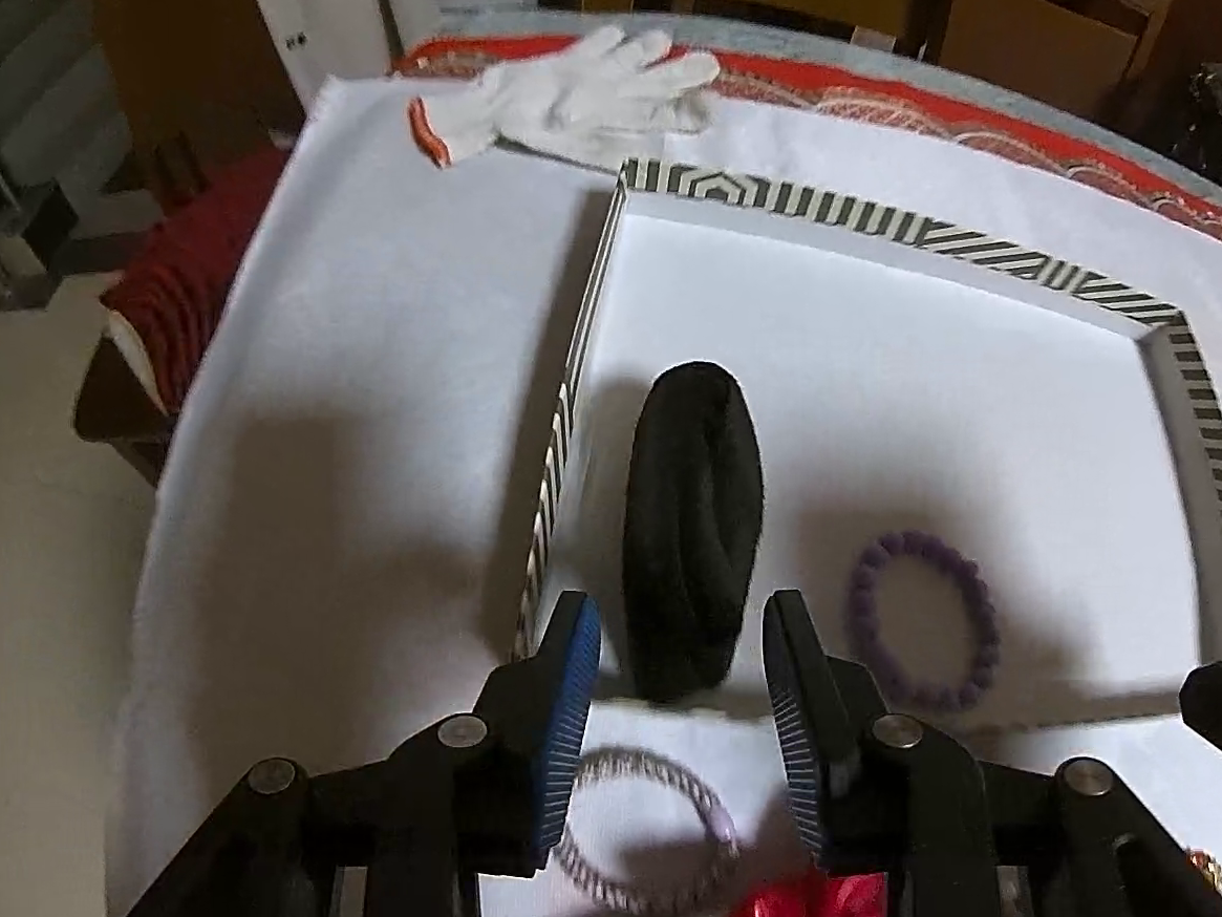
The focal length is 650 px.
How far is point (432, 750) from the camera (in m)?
0.073
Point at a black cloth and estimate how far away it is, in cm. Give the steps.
Location: (697, 481)
Edge pixels: (682, 694), (703, 362)
Apparent span = √((703 − 682)² + (694 − 362)²) = 333 px
Real span ≈ 10.3 cm
Distance from the camera = focal length × real span / apparent span = 650 × 10.3 / 333 = 20.1 cm
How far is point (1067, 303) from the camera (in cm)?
31.0
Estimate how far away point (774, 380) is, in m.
0.267
